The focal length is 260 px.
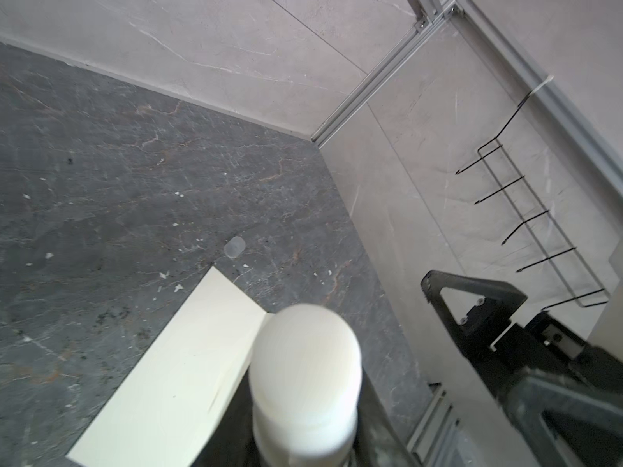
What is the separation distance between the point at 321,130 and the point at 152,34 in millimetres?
506

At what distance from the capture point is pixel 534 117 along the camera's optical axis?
52.4cm

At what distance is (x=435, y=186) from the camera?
2.142ft

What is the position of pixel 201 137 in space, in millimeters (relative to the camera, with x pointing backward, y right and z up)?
(-493, -212, 174)

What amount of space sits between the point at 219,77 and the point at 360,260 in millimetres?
511

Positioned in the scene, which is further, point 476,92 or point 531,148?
point 476,92

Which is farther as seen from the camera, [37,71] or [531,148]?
[531,148]

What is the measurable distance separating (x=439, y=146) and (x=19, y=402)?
776 millimetres

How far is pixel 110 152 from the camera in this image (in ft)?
1.183

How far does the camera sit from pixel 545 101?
0.491 meters

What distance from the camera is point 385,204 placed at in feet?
2.427

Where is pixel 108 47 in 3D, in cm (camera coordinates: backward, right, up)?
(-40.3, -33.0, 28.3)

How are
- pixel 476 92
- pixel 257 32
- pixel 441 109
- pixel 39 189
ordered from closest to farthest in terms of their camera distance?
1. pixel 39 189
2. pixel 257 32
3. pixel 476 92
4. pixel 441 109

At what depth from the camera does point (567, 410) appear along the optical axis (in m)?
0.116

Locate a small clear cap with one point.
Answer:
(235, 247)

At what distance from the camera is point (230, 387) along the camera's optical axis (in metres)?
0.337

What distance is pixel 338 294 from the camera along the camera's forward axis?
563 mm

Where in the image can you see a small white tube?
[305, 376]

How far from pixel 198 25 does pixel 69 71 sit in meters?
0.209

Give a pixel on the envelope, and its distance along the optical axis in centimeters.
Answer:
(175, 384), 29.8 centimeters
